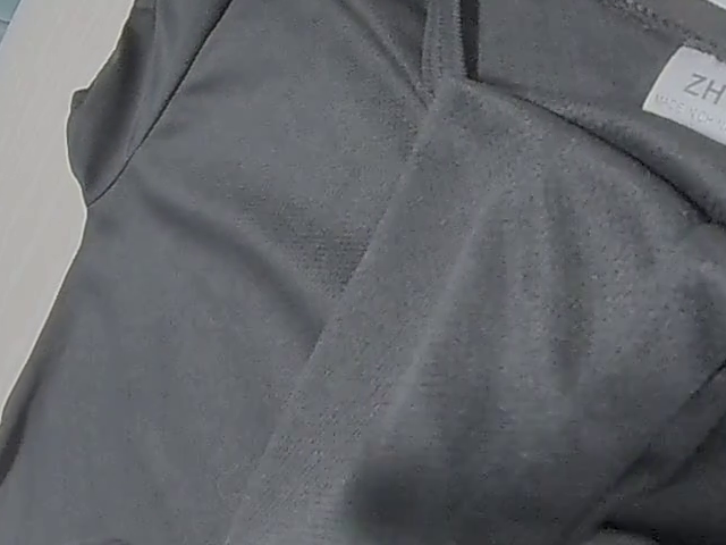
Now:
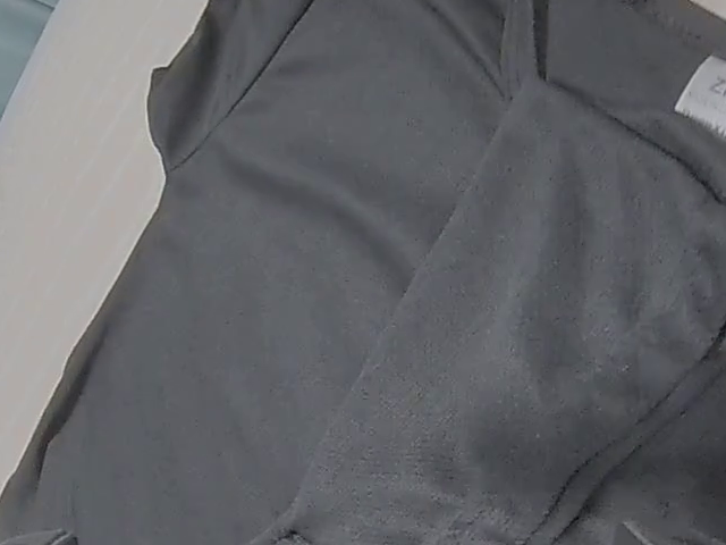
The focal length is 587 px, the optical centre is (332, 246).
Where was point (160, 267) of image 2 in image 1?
[84, 311]
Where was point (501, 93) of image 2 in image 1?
[425, 107]
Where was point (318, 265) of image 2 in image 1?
[230, 316]
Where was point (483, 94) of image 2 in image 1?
[405, 109]
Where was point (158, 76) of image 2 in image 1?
[78, 100]
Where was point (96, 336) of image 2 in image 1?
[30, 384]
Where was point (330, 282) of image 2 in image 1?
[243, 337]
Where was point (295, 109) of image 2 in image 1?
[207, 133]
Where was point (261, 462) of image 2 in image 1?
[182, 540]
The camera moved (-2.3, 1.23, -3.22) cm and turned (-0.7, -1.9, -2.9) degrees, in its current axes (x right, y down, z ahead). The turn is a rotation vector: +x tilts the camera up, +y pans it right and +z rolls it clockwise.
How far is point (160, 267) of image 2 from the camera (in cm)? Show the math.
Match in image 1: (84, 311)
Lens distortion: too large to triangulate
Depth by eye ≈ 33.6 cm
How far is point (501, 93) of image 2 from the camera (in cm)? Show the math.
Match in image 1: (425, 107)
Lens distortion: too large to triangulate
Depth by eye ≈ 18.0 cm
